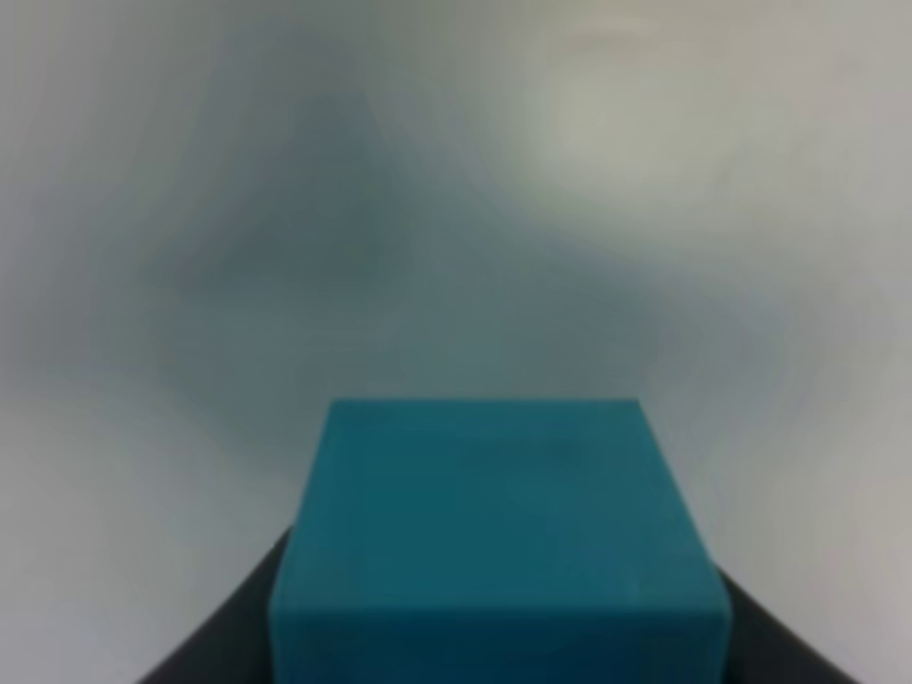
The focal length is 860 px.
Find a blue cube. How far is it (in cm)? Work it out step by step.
Position in the image: (479, 542)
Endpoints: (289, 542), (700, 542)
Span in pixels = 700 - 289 = 411 px
Real span ≈ 4.7 cm
Distance = focal length × real span / span in pixels = 860 × 4.7 / 411 = 9.8 cm
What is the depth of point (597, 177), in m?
0.156
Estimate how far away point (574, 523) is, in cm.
9.8
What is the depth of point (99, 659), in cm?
19.3
